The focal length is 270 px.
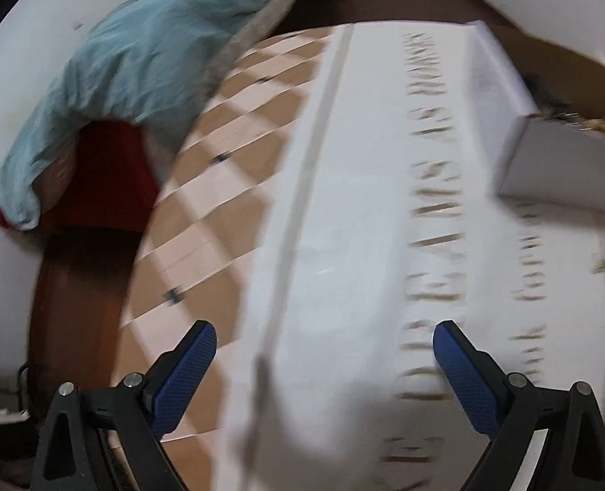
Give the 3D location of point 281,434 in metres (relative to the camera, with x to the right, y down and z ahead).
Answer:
(-0.013, 0.105, 0.124)

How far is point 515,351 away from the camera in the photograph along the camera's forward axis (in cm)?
10.4

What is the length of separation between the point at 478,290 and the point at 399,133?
0.12 m

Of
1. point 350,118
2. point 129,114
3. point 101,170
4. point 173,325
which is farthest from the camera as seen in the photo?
point 101,170

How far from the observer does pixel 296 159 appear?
19.6cm

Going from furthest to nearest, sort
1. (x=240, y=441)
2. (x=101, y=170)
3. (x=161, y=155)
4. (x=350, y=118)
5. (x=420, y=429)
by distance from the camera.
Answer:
(x=101, y=170), (x=161, y=155), (x=350, y=118), (x=240, y=441), (x=420, y=429)

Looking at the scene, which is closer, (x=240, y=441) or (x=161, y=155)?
(x=240, y=441)

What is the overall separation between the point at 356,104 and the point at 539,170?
154 millimetres

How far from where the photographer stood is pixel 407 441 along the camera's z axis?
0.10 metres

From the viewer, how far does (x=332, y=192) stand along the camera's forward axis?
175mm

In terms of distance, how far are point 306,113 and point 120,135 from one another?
28.9 cm

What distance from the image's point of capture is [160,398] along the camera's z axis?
0.06 metres

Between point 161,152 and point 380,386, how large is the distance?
36.5cm

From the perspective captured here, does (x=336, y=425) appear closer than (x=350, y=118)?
Yes

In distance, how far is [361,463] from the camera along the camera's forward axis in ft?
0.35

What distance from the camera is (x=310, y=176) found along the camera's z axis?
18.6cm

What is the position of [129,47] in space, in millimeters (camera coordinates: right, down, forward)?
(-217, -239, 215)

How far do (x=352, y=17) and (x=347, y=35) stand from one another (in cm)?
142.2

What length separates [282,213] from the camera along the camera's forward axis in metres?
0.18

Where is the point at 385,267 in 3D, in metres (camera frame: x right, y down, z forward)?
(0.046, 0.012, 0.146)

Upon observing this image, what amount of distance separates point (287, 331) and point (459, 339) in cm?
9.2

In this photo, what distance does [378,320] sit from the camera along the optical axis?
136 millimetres

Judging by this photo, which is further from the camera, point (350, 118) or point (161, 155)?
point (161, 155)
